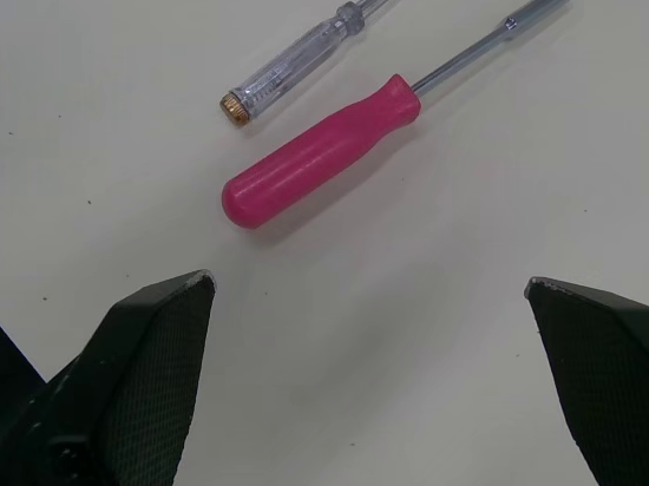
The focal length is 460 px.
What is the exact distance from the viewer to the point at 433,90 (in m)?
0.20

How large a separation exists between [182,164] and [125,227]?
34 millimetres

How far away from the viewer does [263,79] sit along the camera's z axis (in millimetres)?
191

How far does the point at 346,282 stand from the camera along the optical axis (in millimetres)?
191

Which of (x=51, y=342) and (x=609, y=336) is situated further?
(x=51, y=342)

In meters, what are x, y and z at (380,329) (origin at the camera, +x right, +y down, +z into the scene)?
(0.023, 0.035, 0.187)

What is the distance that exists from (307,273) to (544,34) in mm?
148

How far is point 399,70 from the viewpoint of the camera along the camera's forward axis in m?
0.20

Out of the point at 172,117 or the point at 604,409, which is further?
the point at 172,117

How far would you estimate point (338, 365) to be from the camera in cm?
18.4

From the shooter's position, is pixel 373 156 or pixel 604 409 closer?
pixel 604 409

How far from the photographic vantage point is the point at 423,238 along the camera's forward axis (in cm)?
19.3

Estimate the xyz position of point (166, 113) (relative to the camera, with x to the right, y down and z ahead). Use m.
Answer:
(-0.066, -0.054, 0.196)

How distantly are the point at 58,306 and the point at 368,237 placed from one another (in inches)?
5.03

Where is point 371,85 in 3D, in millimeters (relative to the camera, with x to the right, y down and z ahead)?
(20, -68, 201)

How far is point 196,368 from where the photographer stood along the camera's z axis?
91mm

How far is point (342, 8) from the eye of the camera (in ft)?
0.65

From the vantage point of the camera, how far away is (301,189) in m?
0.18

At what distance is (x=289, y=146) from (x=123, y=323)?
122 millimetres

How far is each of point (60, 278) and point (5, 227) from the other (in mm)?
31

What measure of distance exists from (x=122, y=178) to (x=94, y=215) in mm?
18
